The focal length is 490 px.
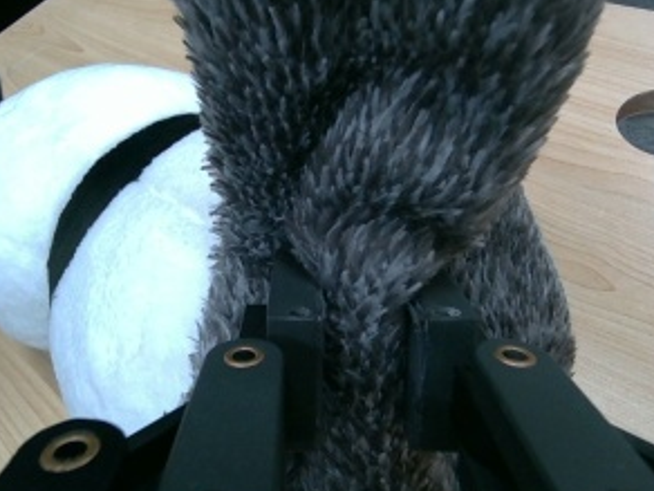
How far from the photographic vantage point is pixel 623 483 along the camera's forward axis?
50 mm

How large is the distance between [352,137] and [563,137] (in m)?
0.229

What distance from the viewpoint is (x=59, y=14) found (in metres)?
0.468

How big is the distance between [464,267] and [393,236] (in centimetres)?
2.4

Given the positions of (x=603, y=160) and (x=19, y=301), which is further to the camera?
(x=603, y=160)

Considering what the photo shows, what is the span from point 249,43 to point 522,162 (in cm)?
4.5

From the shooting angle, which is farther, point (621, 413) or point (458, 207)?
point (621, 413)

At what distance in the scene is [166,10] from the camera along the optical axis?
42.7 centimetres

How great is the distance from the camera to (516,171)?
77 mm

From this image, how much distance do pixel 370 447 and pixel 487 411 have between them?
1.01 inches

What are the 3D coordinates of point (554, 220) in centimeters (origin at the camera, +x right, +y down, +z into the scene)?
(11.0, -1.2, 24.0)

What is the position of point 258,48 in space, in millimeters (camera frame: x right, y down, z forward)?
(-10, -29, 70)

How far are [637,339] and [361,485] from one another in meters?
0.169

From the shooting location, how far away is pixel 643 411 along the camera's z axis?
0.616ft

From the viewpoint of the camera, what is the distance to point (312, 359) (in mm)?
75

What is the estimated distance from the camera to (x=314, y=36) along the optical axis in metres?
0.069

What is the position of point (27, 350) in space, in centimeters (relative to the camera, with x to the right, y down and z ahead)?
(-16.4, 5.8, 25.9)

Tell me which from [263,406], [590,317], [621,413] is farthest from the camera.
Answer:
[590,317]

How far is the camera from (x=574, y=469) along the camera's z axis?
2.02 inches

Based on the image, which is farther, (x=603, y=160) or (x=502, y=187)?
(x=603, y=160)

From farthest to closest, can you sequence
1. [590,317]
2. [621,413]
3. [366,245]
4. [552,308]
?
[590,317] > [621,413] > [552,308] > [366,245]

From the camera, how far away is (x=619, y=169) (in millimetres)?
248

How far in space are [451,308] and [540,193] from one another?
0.196m
